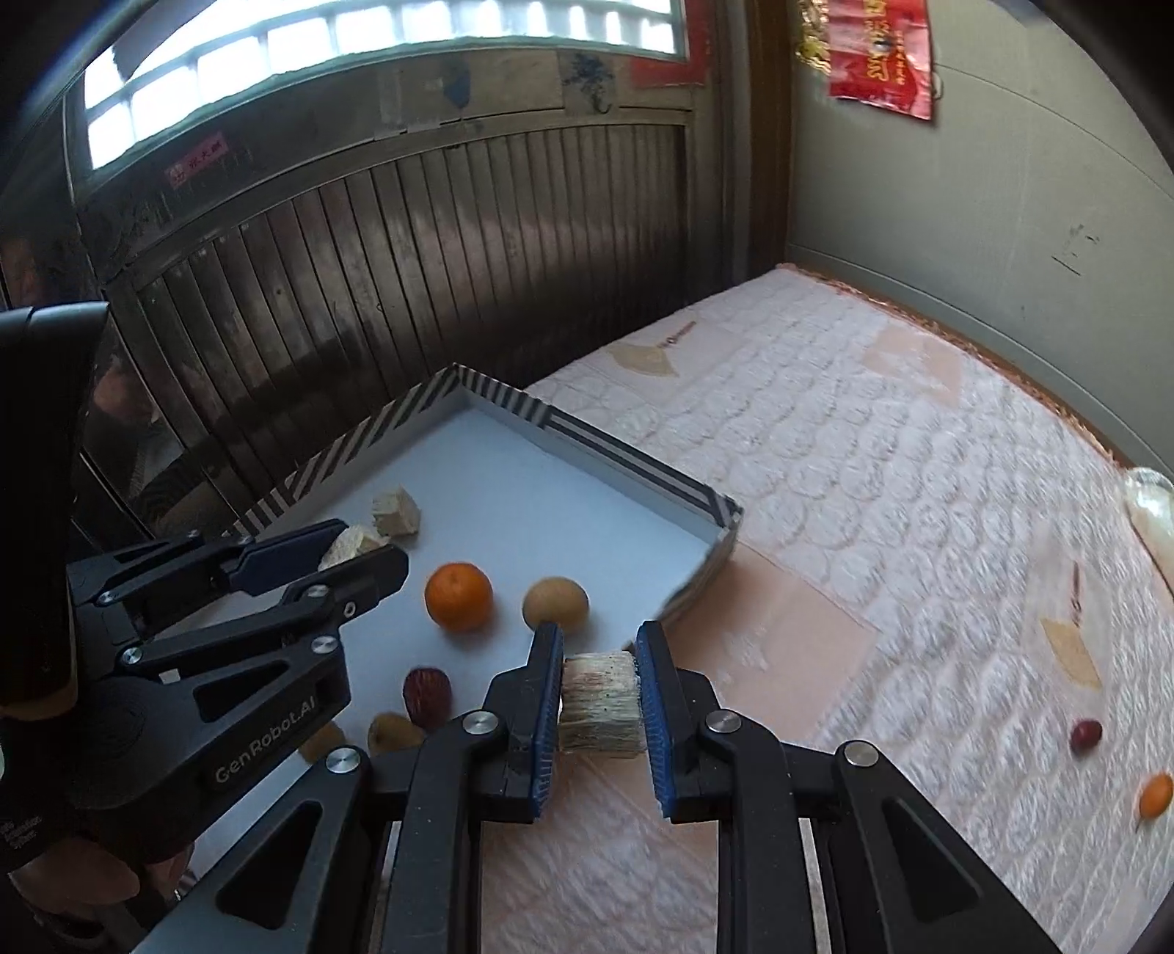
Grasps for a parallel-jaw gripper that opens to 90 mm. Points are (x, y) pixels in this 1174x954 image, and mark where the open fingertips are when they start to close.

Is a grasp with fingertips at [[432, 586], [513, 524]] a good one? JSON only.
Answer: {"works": false, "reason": "slips"}

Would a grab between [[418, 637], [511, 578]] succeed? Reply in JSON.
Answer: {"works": true}

